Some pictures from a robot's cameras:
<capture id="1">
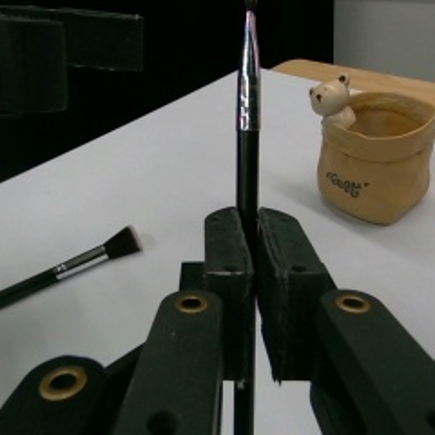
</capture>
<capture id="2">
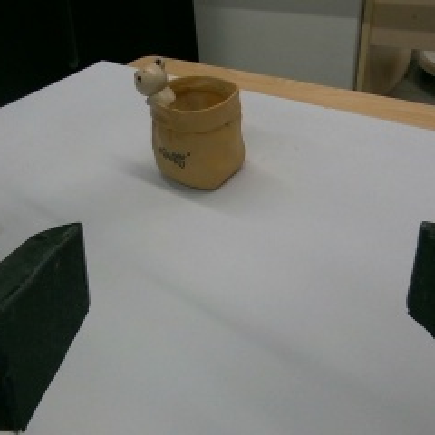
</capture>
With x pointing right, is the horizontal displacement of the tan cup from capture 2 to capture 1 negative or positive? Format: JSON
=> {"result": "positive"}
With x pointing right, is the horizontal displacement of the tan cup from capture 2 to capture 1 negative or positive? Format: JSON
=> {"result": "positive"}
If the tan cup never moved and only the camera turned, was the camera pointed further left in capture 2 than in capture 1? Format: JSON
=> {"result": "no"}
